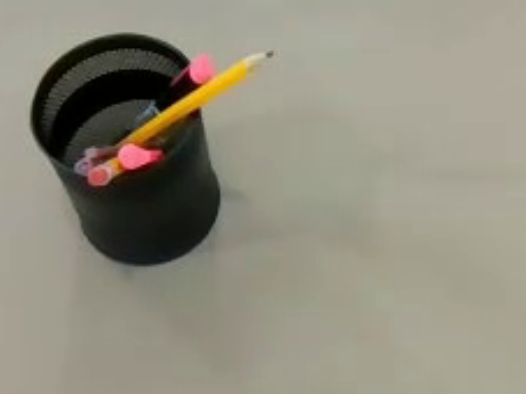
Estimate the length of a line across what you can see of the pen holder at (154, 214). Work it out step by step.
Actual size ≈ 12.2 cm
Edge pixels: (95, 41), (152, 263)
Size in the image = √((152 - 95)² + (263 - 41)²) = 229 px
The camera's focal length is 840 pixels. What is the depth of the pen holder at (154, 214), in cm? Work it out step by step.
Depth = focal length × actual size / size in the image = 840 × 12.2 / 229 = 44.8 cm
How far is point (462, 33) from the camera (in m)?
0.495
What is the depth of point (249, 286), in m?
0.452
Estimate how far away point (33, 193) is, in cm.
49.2
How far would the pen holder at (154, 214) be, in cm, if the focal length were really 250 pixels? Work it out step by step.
Depth = focal length × actual size / size in the image = 250 × 12.2 / 229 = 13.3 cm
